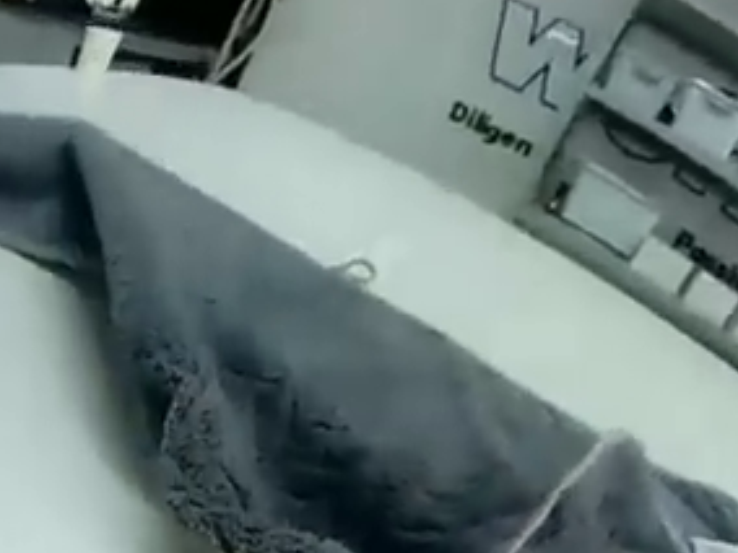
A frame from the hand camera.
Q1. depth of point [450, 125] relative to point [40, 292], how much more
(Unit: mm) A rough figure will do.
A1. 2497 millimetres

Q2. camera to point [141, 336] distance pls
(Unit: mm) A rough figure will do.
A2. 176 millimetres

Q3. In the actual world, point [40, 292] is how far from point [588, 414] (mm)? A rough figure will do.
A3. 374 millimetres

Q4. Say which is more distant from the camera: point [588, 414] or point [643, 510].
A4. Point [588, 414]

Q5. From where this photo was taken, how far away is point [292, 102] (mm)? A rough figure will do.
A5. 2961 millimetres

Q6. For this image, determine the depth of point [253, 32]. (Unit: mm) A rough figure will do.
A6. 2717 millimetres

